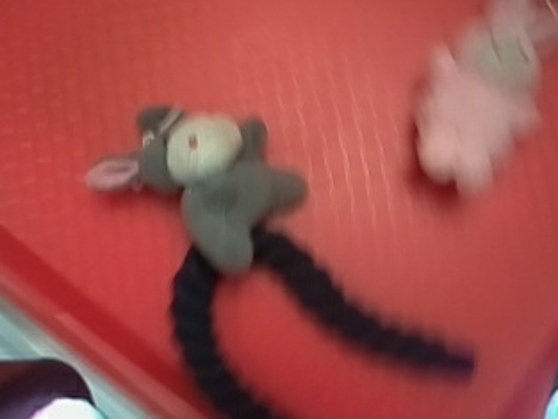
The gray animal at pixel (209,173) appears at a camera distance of 24.4cm.
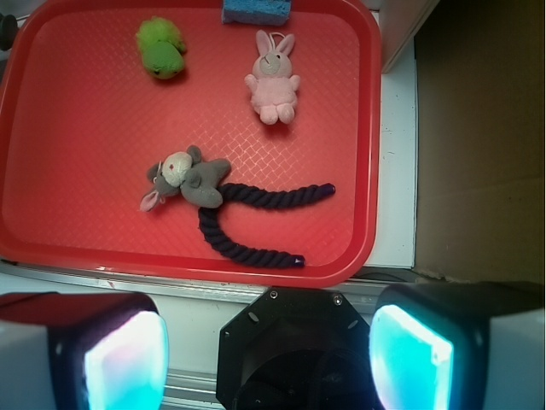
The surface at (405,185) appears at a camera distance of 29.9cm.
